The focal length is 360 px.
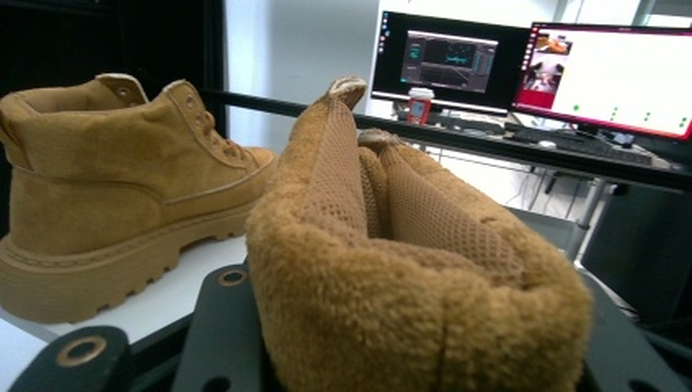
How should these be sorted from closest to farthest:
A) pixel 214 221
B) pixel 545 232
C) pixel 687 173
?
pixel 214 221
pixel 687 173
pixel 545 232

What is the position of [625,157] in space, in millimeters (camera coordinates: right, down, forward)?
(905, -122, 1134)

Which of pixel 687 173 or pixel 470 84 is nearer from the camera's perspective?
pixel 687 173

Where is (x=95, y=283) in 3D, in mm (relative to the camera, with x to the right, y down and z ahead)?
(-164, 58, 231)

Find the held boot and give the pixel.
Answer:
(408,270)

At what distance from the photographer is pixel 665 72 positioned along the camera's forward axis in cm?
119.1

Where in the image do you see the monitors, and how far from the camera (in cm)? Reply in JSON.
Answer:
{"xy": [603, 77], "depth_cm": 130.8}

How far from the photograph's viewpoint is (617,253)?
1.518m

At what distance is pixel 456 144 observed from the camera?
988 millimetres

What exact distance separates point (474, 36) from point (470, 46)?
3.8cm

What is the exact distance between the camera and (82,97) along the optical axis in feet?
0.821

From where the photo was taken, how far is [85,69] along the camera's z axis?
1246mm

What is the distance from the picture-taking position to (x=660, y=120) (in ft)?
4.046

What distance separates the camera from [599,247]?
163.7 centimetres

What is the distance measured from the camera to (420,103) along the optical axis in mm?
1258

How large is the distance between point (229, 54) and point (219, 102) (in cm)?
55.7

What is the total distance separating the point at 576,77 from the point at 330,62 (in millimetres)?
1000

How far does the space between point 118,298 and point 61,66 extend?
132.6 centimetres

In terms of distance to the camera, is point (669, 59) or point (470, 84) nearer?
point (669, 59)
